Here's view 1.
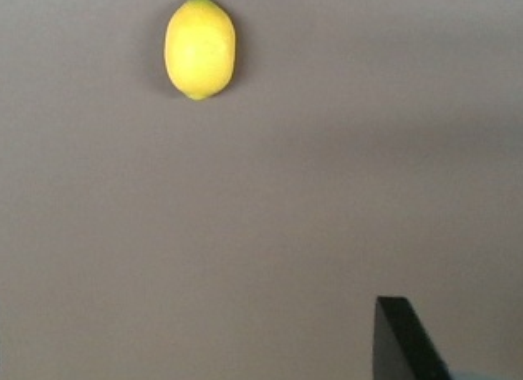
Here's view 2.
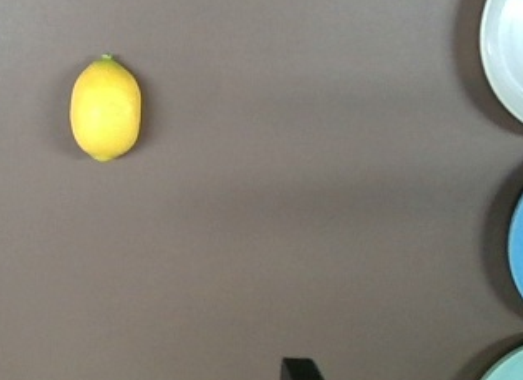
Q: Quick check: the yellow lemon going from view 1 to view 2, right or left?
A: Left.
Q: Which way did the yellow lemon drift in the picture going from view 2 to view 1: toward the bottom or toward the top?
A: Toward the top.
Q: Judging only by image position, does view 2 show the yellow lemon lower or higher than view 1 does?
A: Lower.
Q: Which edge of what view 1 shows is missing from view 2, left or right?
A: Left.
